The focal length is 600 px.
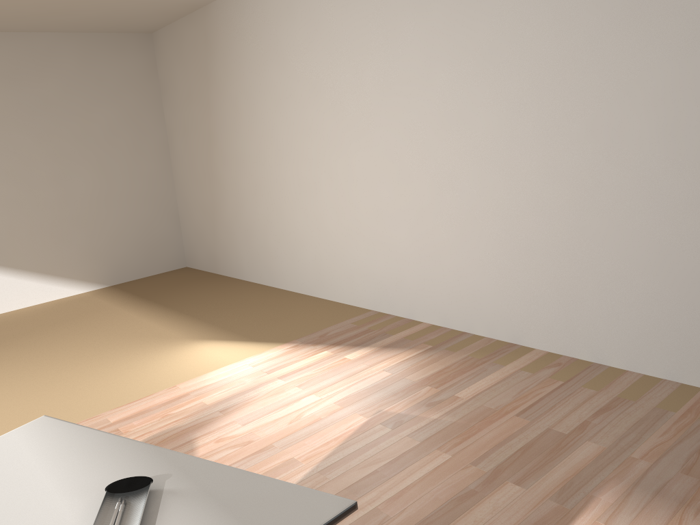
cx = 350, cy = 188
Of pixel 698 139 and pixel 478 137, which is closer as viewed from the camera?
pixel 698 139

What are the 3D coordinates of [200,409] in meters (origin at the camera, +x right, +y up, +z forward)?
(-0.77, -1.14, 3.10)

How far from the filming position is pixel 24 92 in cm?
581

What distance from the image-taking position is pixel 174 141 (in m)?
6.60

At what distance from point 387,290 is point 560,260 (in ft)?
4.67

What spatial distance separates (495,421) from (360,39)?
2.55 m

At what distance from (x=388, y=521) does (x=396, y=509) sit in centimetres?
7

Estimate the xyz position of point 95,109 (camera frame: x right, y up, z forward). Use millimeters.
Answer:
(-2638, 812, 6232)

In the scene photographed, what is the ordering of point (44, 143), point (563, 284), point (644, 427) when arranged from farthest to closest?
point (44, 143)
point (563, 284)
point (644, 427)

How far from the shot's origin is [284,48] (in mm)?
4760

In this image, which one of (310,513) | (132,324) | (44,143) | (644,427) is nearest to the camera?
(310,513)

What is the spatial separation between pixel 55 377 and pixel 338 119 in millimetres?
2524

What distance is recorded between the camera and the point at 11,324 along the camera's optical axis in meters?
5.25

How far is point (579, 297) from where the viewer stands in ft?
10.2

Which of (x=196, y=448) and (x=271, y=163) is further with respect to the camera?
(x=271, y=163)

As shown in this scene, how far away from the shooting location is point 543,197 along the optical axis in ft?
10.4

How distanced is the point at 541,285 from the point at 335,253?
1796 mm

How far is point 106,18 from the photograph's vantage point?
5661mm

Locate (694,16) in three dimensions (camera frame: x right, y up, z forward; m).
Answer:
(1.43, 0.71, 2.49)

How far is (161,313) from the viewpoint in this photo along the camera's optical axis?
198 inches

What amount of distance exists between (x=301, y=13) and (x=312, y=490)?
391 cm

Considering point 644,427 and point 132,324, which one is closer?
point 644,427

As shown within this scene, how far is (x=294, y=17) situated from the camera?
4593 millimetres
